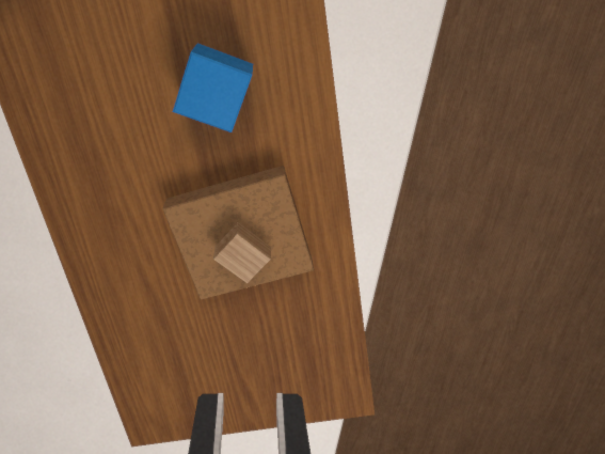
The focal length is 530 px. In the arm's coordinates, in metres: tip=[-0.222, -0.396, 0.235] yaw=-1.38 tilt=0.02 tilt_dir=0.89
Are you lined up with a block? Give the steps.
Block: at (213, 88)
Where the gripper would land: (257, 111)
Offset right in the image ≈ -0.028 m
Offset up in the image ≈ 0.026 m
Image right, in the arm's axes = (cos(yaw), sin(yaw)) = (cos(-1.38), sin(-1.38)) = (0.190, -0.982)
Image up, in the arm's axes = (-sin(yaw), cos(yaw)) = (0.982, 0.190)
Move = offset right × image right + offset up × image up = -0.028 × (0.190, -0.982) + 0.026 × (0.982, 0.190) = (0.020, 0.032) m
Target = tip + move = (-0.222, -0.396) + (0.020, 0.032) = (-0.202, -0.364) m
Distance to move = √(0.020² + 0.032²) = 0.038 m
Lined up (within 0.02 m)? 0.038 ≥ 0.02, so no
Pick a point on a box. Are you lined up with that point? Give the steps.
Box: at (253, 210)
Where the gripper would land: (257, 111)
Offset right in the image ≈ -0.001 m
Offset up in the image ≈ -0.071 m
Image right, in the arm's axes = (cos(yaw), sin(yaw)) = (cos(-1.38), sin(-1.38)) = (0.190, -0.982)
Image up, in the arm's axes = (-sin(yaw), cos(yaw)) = (0.982, 0.190)
Move = offset right × image right + offset up × image up = -0.001 × (0.190, -0.982) + (-0.071) × (0.982, 0.190) = (-0.070, -0.013) m
Target = tip + move = (-0.222, -0.396) + (-0.070, -0.013) = (-0.292, -0.409) m
Distance to move = √((-0.070)² + (-0.013)²) = 0.071 m
Lined up (within 0.02 m)? 0.071 ≥ 0.02, so no
